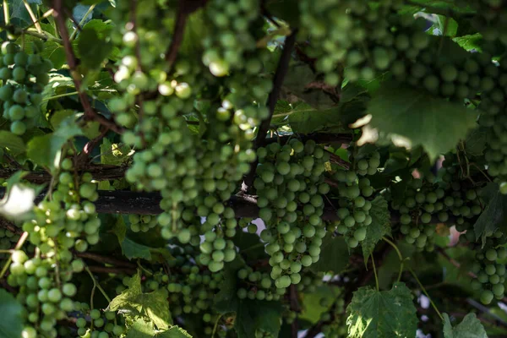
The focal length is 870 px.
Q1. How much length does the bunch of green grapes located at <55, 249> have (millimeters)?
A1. 170 mm

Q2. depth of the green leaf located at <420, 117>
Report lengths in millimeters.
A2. 778 mm

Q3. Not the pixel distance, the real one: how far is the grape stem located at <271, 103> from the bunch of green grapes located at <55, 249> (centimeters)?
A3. 24.4 cm

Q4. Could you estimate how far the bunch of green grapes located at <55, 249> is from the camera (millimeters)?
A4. 784 mm

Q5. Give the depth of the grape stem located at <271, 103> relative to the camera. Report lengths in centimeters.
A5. 83.1 cm

